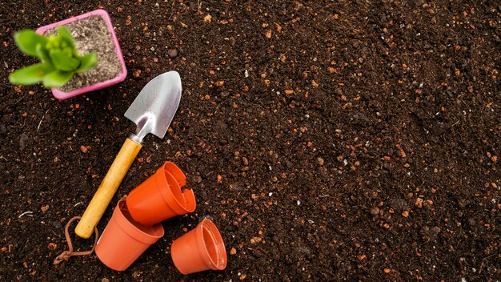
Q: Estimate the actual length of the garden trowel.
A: Estimated 24.5 centimetres.
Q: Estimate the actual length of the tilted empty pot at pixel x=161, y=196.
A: Estimated 7.8 centimetres.
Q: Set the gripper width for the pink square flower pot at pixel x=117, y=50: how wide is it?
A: 9.6 centimetres or so.
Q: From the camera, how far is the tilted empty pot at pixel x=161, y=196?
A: Somewhere near 79.3 centimetres.
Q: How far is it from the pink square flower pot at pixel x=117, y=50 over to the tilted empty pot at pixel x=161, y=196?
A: About 19.0 centimetres.
